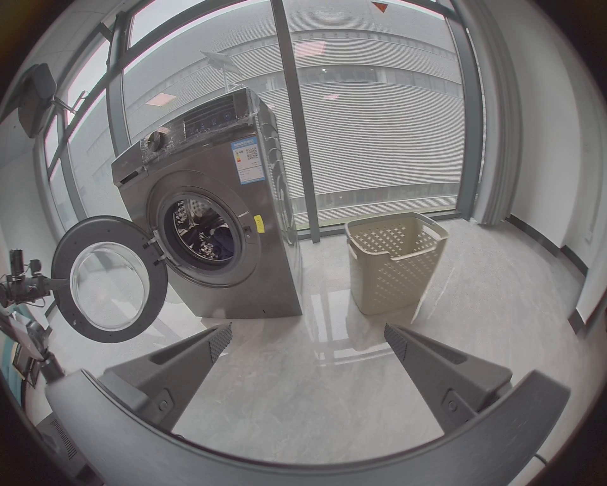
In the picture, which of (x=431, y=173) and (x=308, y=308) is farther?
(x=431, y=173)

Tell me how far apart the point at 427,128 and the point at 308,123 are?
90.7cm

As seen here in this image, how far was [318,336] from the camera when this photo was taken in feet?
2.028

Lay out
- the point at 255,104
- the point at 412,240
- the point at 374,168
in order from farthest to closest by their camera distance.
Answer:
the point at 374,168 → the point at 412,240 → the point at 255,104

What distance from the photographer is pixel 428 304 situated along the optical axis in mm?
621

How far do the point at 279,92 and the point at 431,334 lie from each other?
1488mm

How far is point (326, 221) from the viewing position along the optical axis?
129.6 centimetres

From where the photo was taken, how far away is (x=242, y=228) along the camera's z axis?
0.477 meters

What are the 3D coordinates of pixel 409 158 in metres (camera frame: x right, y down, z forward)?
(0.795, -0.640, 1.027)

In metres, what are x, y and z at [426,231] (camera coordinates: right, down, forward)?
(0.534, -0.052, 0.621)

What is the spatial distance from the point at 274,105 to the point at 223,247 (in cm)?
90.9

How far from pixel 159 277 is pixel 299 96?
1114 millimetres

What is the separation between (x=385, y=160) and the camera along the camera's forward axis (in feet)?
3.417

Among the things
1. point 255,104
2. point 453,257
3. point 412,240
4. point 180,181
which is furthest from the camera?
point 453,257

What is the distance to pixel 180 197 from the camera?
1.351ft

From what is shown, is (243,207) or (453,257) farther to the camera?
(453,257)

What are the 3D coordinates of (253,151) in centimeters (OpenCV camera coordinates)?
(-12.4, -22.3, 35.6)

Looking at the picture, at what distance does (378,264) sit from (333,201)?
0.809 m

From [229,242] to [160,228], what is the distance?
26.6cm

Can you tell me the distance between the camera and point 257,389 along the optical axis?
454 millimetres

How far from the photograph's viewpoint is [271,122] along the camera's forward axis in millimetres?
477

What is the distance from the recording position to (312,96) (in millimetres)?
794

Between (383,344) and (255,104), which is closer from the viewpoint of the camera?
(255,104)
